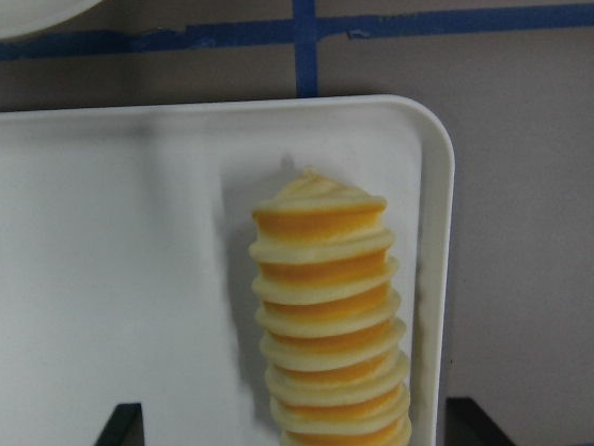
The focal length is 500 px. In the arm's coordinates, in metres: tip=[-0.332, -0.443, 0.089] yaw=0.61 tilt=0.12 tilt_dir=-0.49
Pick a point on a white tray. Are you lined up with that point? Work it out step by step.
White tray: at (82, 272)
Spot straight below the gripper: (273, 335)
Offset right in the image ~ -0.089 m
Offset up in the image ~ 0.023 m
Image right, in the arm's axes = (cos(yaw), sin(yaw)) = (cos(0.61), sin(0.61)) = (0.820, 0.573)
Image up, in the arm's axes = (-sin(yaw), cos(yaw)) = (-0.573, 0.820)
Move = offset right * image right + offset up * image up = -0.089 * (0.820, 0.573) + 0.023 * (-0.573, 0.820) = (-0.086, -0.032) m
Target = tip + move = (-0.332, -0.443) + (-0.086, -0.032) = (-0.418, -0.475) m
Distance to move = sqrt((-0.086)**2 + (-0.032)**2) = 0.092 m
Lined up (within 0.02 m)? 0.092 >= 0.02, so no
